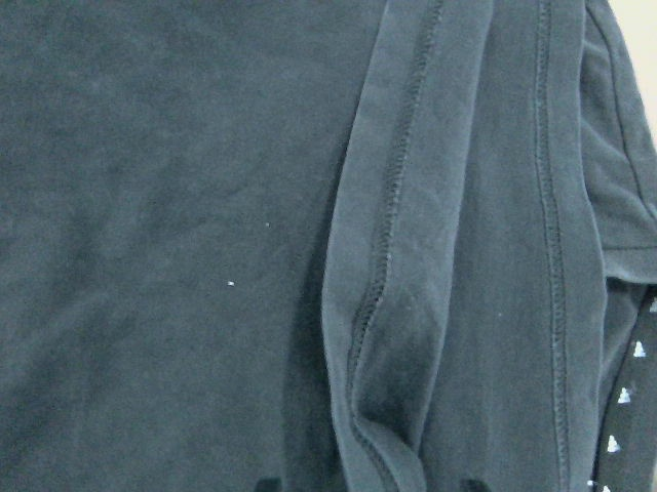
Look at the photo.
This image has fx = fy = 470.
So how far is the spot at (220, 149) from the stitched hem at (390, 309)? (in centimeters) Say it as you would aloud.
Nine centimetres
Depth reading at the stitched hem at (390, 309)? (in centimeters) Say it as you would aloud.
Seventeen centimetres
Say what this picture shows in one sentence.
The picture shows a close-up of dark grey cloth with stitched, folded edges, next to a black strip with small white marks.
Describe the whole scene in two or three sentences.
Dark grey fabric, which looks like a garment, fills almost the whole view, with folds and lines of stitching running down its middle and right side. At the right edge there is a black strip with a row of small white marks, and a pale surface shows in the top right corner. A few tiny light specks are visible on the cloth.
